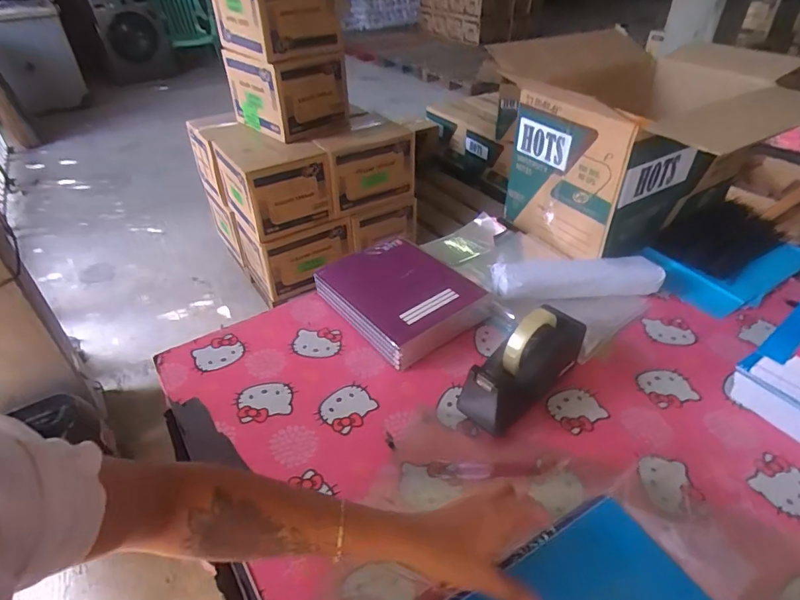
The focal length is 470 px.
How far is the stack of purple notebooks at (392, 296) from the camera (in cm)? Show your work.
Edge pixels: (313, 275), (491, 306)
Actual size ≈ 32.5 cm
Apparent size = √((491 − 313)² + (306 − 275)²) = 181 px
Distance = focal length × actual size / apparent size = 470 × 32.5 / 181 = 84.4 cm
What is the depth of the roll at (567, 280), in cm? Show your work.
Edge pixels: (492, 281), (665, 274)
Actual size ≈ 32.0 cm
Apparent size = √((665 − 492)² + (281 − 274)²) = 173 px
Distance = focal length × actual size / apparent size = 470 × 32.0 / 173 = 86.9 cm
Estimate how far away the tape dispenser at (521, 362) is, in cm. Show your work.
Edge pixels: (467, 418), (572, 317)
Actual size ≈ 20.7 cm
Apparent size = √((572 − 467)² + (418 − 317)²) = 146 px
Distance = focal length × actual size / apparent size = 470 × 20.7 / 146 = 66.6 cm
